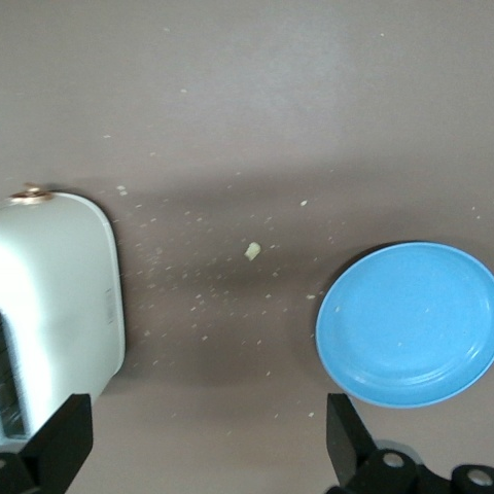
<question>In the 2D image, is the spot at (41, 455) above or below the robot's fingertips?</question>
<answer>The spot at (41, 455) appears below the robot's fingertips in the 2D image.</answer>
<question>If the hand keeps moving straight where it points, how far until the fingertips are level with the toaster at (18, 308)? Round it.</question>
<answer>Looks like 14 cm.</answer>
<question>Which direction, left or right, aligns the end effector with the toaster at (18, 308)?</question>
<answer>Left, I think.</answer>
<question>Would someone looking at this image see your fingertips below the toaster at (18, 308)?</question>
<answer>Yes.</answer>
